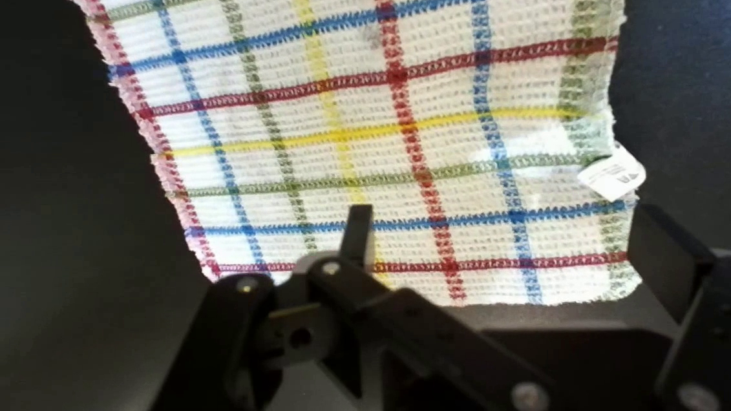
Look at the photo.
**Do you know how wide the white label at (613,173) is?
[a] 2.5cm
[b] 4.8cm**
a

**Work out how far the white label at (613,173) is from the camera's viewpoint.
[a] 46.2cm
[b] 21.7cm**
b

